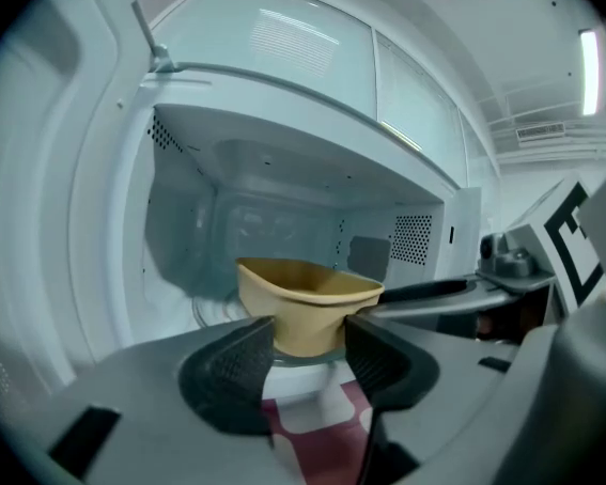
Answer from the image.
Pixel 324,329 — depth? Seen from the camera, pixel 324,329 lies at a depth of 9.6 centimetres.
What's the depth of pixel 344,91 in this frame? Pixel 344,91 is at a depth of 40.6 centimetres.
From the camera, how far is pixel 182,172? From the lens, pixel 182,172 is about 13.8 centimetres away.
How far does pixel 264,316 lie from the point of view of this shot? The camera depth at pixel 264,316 is 9.5 centimetres.
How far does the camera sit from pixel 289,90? The camera's distance to pixel 289,90 comes out to 8.1 centimetres.
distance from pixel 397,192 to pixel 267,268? Between pixel 397,192 and pixel 267,268, the distance is 17.8 centimetres.
